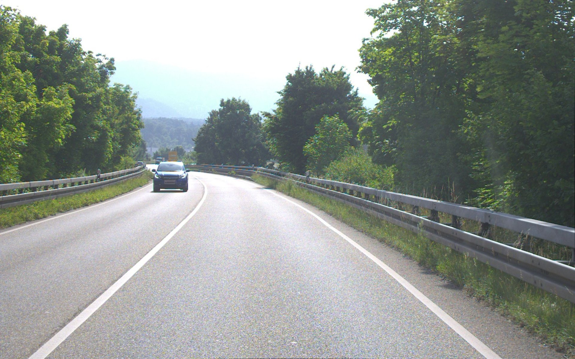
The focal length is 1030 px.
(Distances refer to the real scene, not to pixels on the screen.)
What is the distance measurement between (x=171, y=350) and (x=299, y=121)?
58.5 meters

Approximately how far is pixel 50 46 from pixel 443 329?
39.0 metres

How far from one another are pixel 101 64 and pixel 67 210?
2154cm

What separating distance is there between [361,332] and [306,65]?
59445 millimetres

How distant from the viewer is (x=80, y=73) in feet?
164

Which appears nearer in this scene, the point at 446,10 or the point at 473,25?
the point at 473,25

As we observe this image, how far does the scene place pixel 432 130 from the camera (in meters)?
30.1

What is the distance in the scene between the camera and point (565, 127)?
46.3 feet

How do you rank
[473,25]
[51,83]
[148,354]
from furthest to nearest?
[51,83]
[473,25]
[148,354]

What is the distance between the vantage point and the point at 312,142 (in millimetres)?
66102

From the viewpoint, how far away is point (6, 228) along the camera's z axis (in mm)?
22575

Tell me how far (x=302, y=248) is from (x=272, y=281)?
5.53 m

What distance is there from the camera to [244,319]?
1069 cm

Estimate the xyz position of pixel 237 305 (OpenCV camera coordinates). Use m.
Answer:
(-0.55, 1.48, 11.76)

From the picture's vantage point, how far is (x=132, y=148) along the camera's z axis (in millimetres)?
73218

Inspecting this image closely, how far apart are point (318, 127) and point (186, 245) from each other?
1831 inches

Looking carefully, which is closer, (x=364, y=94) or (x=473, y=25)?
(x=473, y=25)

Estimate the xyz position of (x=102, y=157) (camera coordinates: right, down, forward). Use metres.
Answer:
(-10.62, -1.05, 59.55)

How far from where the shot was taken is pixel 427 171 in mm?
27411

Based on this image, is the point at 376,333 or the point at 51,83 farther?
the point at 51,83

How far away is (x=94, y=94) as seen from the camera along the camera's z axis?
167ft

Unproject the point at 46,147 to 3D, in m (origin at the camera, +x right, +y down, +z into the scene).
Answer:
(-9.41, -1.13, 40.34)

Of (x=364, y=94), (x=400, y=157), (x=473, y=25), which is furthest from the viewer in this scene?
(x=364, y=94)
